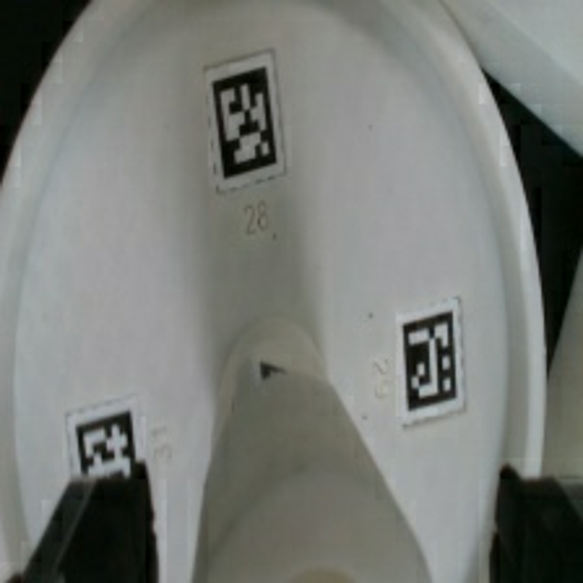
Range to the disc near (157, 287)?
Around 153 mm.
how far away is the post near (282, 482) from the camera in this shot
70 mm from the camera.
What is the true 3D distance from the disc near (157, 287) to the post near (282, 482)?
The distance is about 98 mm.
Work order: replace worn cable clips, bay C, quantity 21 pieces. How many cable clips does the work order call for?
The work order calls for 21 pieces.
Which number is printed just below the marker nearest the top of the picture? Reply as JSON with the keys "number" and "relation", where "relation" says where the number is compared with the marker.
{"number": "28", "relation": "below the marker"}
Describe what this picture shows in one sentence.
A pale round plate with black-and-white square-patterned markers on it is seen close up, with a light grey post sticking out from it towards the camera and dark gripper fingers at the lower edges.
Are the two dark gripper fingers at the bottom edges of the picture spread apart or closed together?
Spread apart
